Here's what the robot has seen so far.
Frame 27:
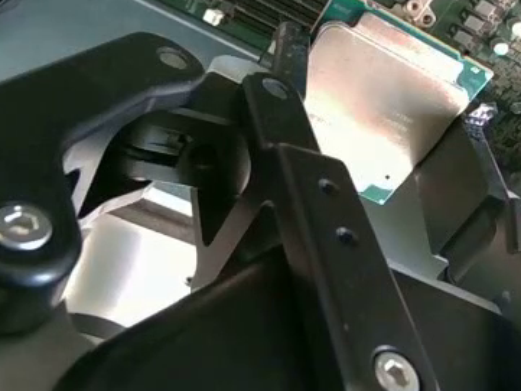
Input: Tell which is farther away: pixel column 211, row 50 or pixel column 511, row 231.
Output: Pixel column 211, row 50.
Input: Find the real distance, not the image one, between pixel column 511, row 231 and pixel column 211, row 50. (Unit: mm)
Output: Estimated: 231 mm.
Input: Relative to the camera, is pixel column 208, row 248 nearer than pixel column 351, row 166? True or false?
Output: True
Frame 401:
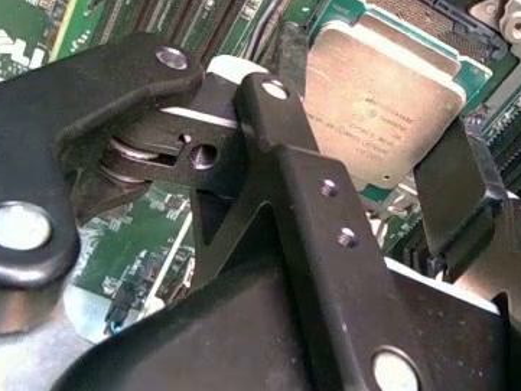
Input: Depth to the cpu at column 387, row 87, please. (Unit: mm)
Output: Roughly 136 mm from the viewpoint.
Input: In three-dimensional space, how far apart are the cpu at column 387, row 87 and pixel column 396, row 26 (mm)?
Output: Approximately 15 mm.
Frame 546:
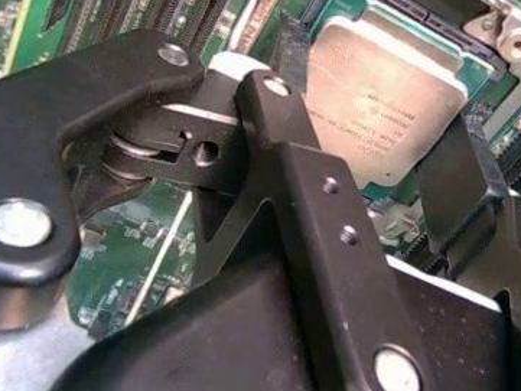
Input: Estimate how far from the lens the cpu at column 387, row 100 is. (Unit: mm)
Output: Its depth is about 141 mm.
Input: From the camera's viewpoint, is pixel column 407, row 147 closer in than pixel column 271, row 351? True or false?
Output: False
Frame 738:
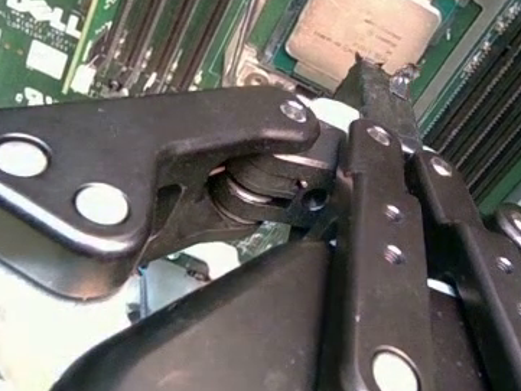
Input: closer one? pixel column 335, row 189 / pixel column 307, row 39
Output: Going with pixel column 335, row 189.
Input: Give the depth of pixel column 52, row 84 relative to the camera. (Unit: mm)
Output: Estimated at 223 mm.
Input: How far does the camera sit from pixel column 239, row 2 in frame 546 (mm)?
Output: Depth: 140 mm.
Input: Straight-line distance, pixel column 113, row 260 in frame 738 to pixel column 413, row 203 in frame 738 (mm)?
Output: approx 53 mm
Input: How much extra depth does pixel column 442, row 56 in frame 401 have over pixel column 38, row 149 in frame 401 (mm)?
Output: Roughly 61 mm.
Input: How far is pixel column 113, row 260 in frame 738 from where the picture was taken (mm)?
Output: It's about 68 mm away.
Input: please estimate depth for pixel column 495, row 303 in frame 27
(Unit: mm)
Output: Depth: 96 mm.
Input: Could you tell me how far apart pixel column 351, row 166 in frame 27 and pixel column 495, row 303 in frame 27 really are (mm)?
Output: Just about 69 mm.
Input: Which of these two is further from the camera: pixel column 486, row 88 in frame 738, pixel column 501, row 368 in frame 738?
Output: Pixel column 486, row 88 in frame 738.
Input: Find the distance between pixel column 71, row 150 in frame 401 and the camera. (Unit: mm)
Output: The depth is 81 mm.
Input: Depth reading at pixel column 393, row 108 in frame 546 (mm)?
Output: Close to 143 mm.
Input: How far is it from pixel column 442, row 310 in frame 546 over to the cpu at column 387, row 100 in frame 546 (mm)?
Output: The distance is about 71 mm.
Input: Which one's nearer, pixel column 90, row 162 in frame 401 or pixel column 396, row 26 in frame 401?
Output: Pixel column 90, row 162 in frame 401 is closer.
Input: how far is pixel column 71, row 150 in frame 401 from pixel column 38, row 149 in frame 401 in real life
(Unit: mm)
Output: Looks like 9 mm.
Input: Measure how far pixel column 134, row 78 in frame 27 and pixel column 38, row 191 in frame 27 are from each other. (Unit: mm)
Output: About 31 mm apart.
